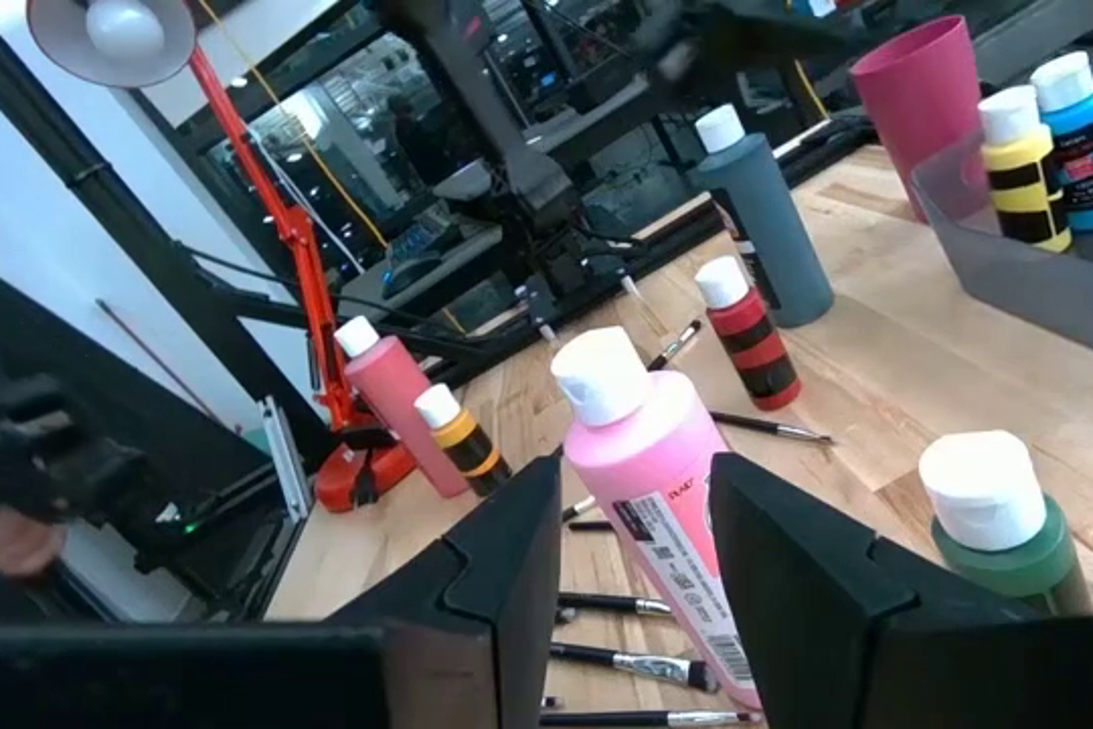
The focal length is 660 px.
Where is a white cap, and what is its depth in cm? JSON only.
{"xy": [972, 466], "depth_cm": 17.4}
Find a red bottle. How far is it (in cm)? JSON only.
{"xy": [735, 304], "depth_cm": 39.4}
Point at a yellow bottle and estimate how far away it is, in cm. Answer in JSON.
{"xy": [1027, 195], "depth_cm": 38.9}
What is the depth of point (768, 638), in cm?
8.1
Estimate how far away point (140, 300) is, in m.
3.172
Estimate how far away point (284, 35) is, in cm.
355.6
